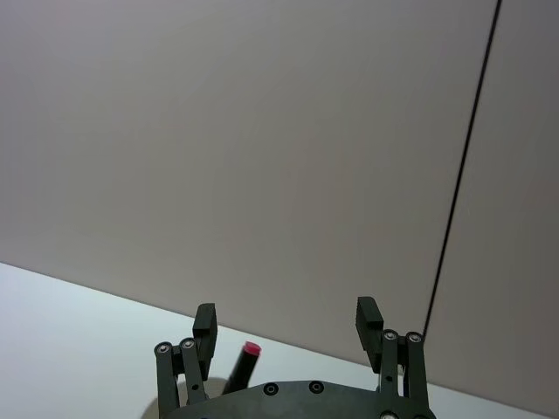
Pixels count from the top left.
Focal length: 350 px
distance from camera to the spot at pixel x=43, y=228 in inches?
23.5
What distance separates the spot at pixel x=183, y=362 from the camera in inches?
5.4
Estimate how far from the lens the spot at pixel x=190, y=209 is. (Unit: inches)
19.5
